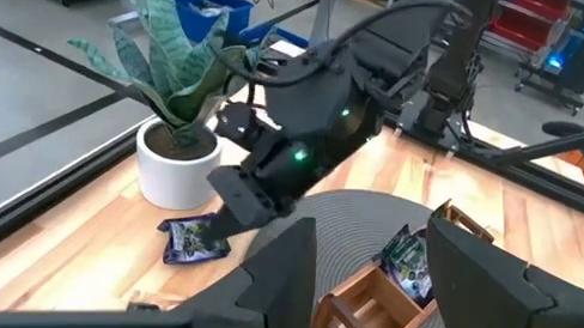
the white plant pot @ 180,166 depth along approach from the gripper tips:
302 mm
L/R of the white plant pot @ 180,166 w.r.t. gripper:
left
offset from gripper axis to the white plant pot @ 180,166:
left by 185 mm and down by 86 mm
